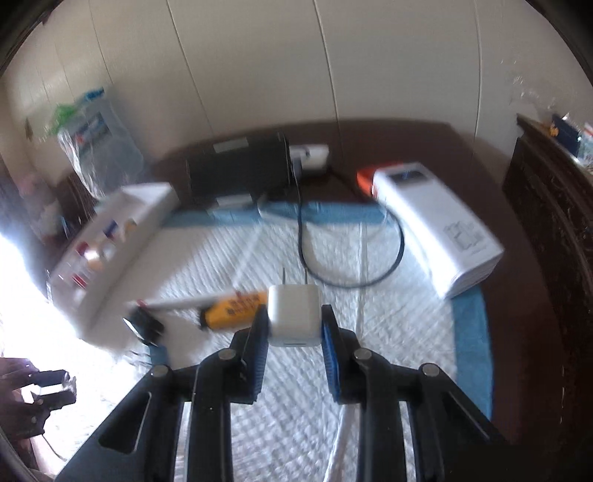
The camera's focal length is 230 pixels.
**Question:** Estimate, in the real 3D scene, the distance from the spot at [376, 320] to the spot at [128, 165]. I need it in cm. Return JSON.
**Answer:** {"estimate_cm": 88.4}

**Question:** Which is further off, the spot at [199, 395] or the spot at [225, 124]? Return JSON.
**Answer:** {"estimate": "spot at [225, 124]"}

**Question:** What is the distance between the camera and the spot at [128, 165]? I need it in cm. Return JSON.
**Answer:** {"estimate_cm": 62.3}

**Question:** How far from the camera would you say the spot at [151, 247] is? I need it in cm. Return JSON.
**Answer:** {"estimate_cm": 29.6}

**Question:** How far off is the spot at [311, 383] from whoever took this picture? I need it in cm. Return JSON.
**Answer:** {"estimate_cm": 14.5}

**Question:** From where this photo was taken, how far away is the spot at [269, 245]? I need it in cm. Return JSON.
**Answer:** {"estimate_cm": 24.4}

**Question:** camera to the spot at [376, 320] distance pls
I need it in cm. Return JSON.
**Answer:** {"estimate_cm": 16.7}

